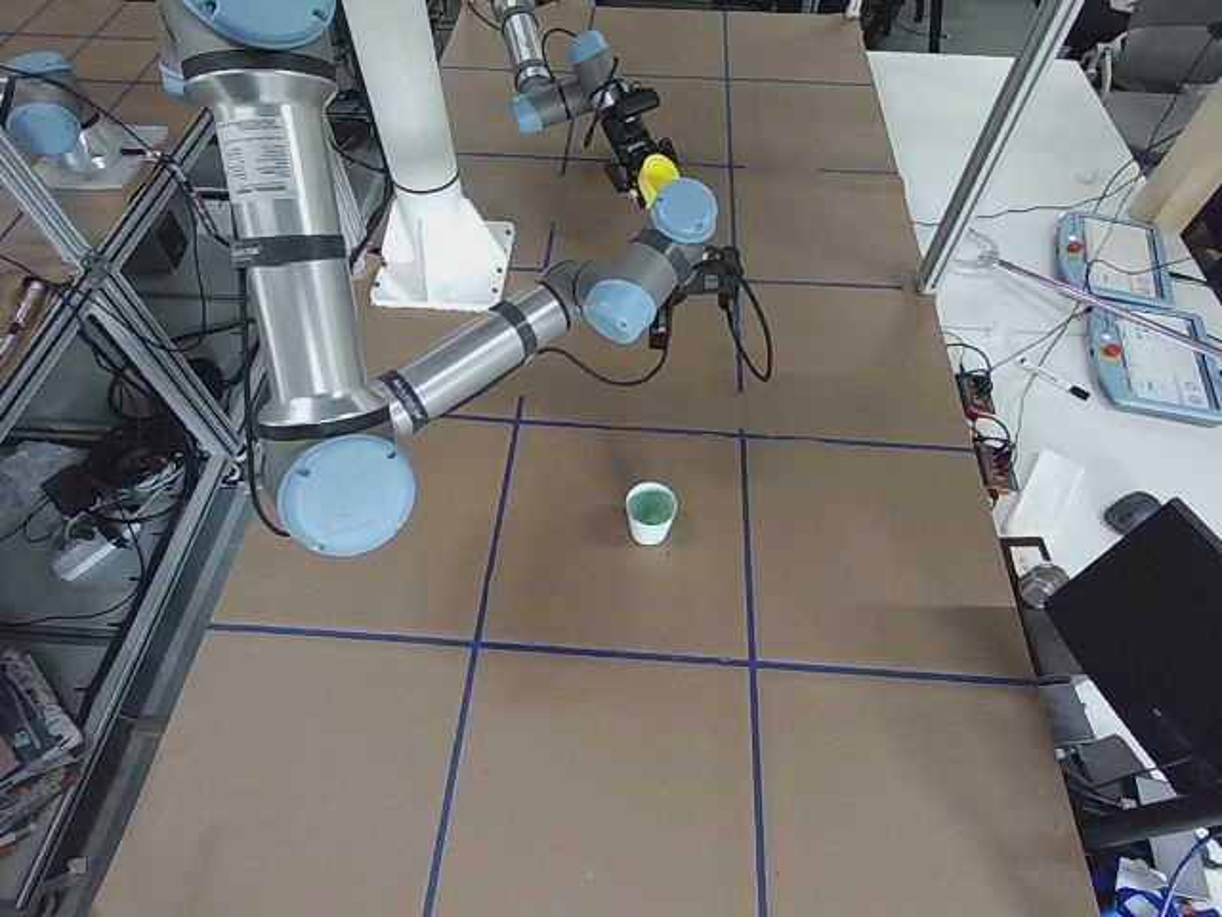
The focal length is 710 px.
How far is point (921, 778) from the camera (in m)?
0.92
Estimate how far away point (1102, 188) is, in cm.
180.3
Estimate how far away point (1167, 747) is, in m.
0.87
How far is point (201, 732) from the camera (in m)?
0.95
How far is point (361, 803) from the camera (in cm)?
90.5
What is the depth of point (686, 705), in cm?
97.5
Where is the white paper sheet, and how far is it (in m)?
(1045, 505), 1.262 m
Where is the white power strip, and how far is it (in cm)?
(69, 556), 186.9 cm
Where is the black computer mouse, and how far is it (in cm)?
(1131, 509), 123.0 cm
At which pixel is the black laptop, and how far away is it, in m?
(1144, 619), 0.826 m
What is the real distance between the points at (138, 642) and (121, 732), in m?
0.22
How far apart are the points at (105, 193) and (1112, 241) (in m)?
2.45
